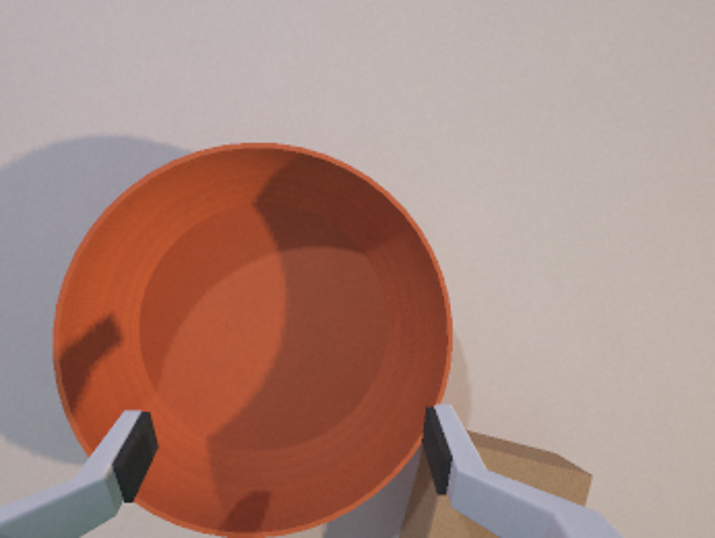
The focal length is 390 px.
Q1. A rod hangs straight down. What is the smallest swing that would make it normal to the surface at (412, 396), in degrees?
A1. 77°

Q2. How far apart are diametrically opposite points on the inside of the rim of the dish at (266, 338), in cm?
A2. 14cm

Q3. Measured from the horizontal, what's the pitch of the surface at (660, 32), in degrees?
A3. 0°

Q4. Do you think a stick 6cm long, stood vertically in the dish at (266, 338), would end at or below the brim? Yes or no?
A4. no

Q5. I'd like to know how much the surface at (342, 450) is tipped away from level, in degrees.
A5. 65°

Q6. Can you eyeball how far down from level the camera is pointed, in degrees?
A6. 78°

